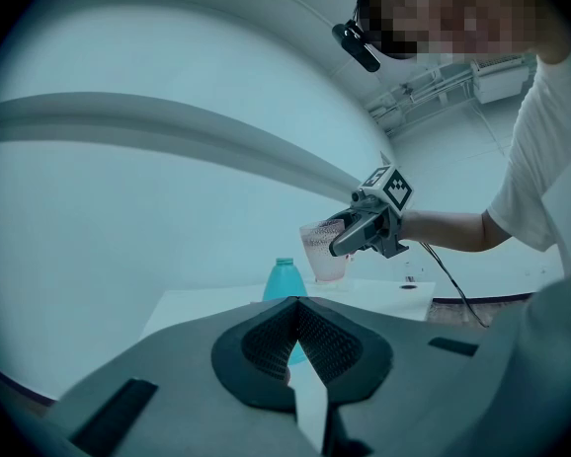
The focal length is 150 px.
Query: what is distance of the point at x=219, y=275 to the camera
(A) 1572 mm
(B) 2476 mm
(C) 634 mm
(D) 998 mm
Result: C
Query: Assess if the point at x=387, y=141 is at a larger distance from the camera than the point at x=423, y=178.
(A) Yes
(B) No
Result: A
Query: For this image, determine the depth of the point at x=326, y=230.
(A) 335 mm
(B) 223 mm
Result: B
Query: Where along the depth axis is the point at x=325, y=138, counting from the camera?
(A) 996 mm
(B) 559 mm
(C) 314 mm
Result: A
Query: Would you say the point at x=413, y=159 or the point at x=286, y=138 is farther from the camera?
(A) the point at x=413, y=159
(B) the point at x=286, y=138
Result: A
Query: How far are the point at x=413, y=159 and the point at x=219, y=275 from each other?
(A) 936 mm
(B) 1791 mm
(C) 3429 mm
(D) 6563 mm
Result: C
Query: Measure the point at x=325, y=138 to the point at x=326, y=230, straight line.
(A) 629 mm
(B) 1058 mm
Result: B
